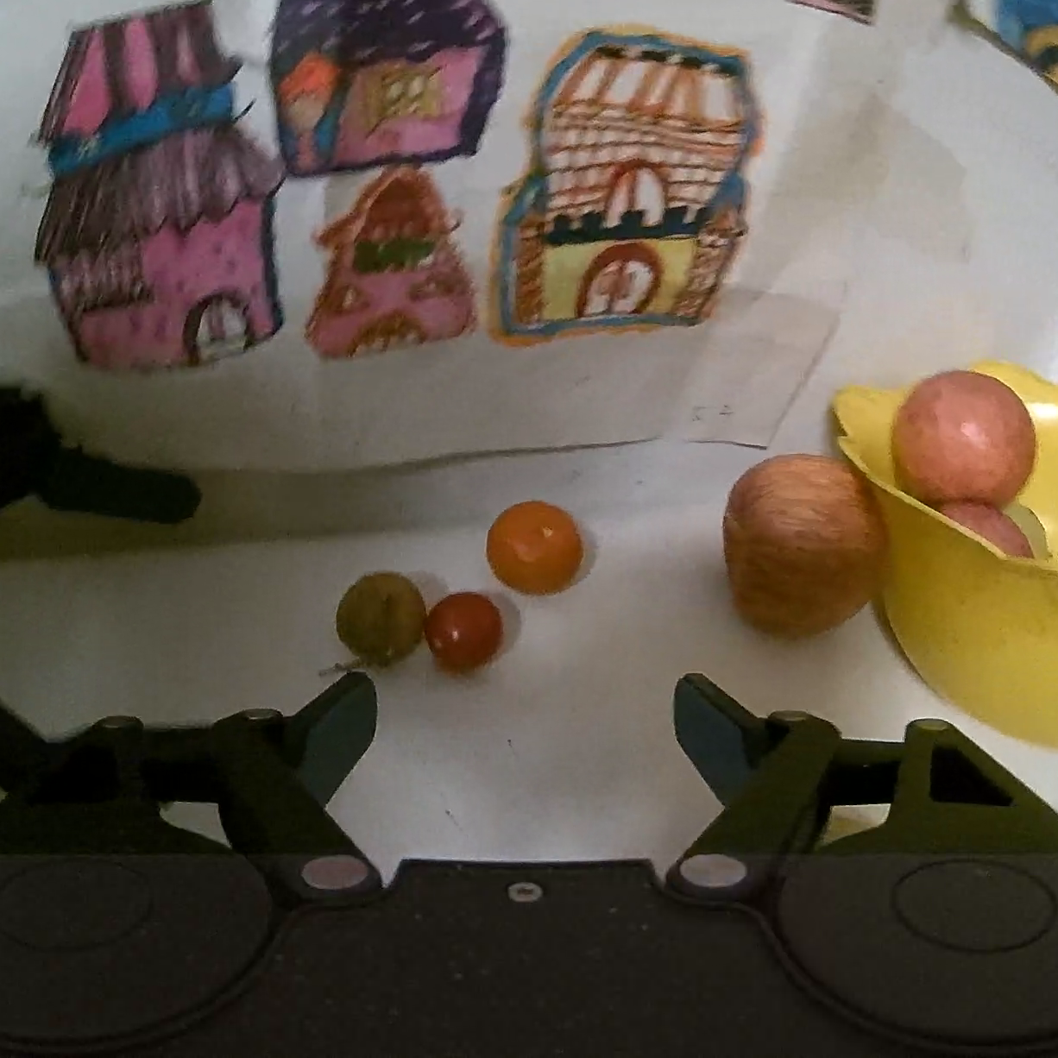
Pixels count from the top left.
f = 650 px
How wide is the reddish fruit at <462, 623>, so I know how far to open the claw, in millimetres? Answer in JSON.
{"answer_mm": 25}
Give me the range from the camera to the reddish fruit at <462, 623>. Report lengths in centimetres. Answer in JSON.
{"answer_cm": 20.0}
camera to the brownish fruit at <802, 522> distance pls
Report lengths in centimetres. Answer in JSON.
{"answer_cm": 20.5}
